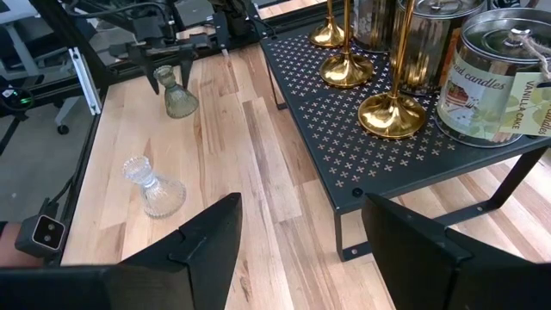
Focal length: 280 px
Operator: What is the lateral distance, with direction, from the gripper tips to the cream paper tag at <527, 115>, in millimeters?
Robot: 171 mm right
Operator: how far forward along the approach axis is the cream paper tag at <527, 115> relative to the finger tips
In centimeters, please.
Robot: approx. 10.6 cm
